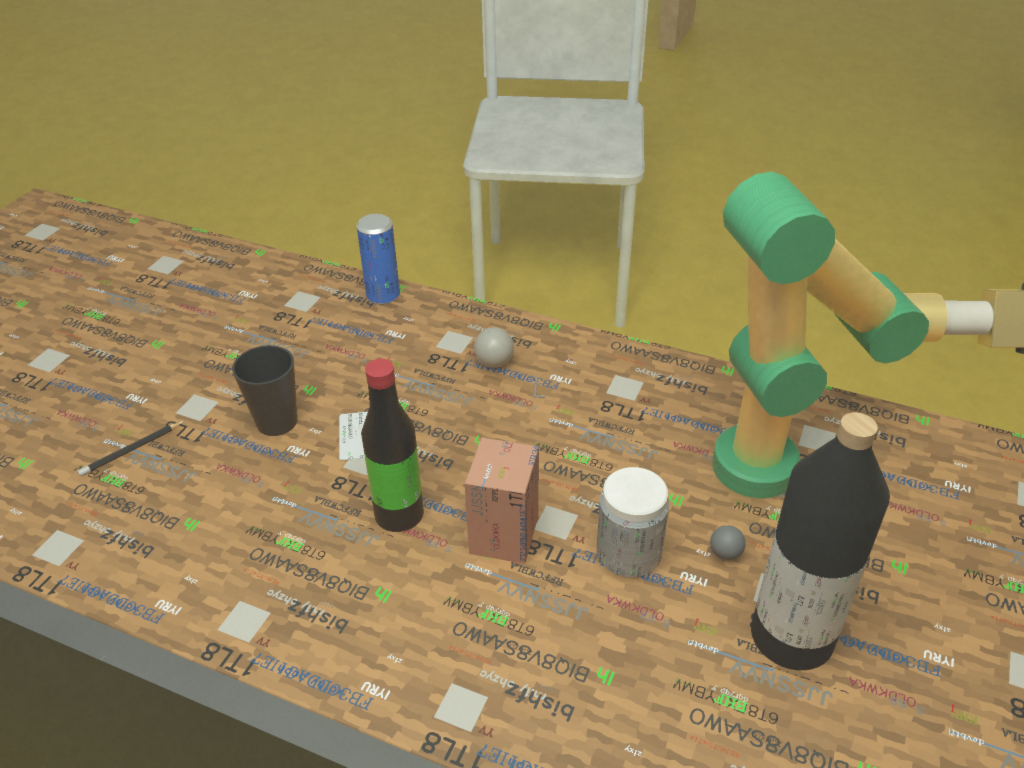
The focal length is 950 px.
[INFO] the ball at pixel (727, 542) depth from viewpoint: 107.2 cm
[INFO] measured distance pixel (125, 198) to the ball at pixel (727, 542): 265.9 cm
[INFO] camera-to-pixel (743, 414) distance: 113.0 cm
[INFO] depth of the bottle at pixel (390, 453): 104.6 cm
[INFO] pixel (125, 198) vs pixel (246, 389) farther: pixel (125, 198)
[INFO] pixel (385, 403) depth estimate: 101.7 cm
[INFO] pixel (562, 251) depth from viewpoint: 285.6 cm
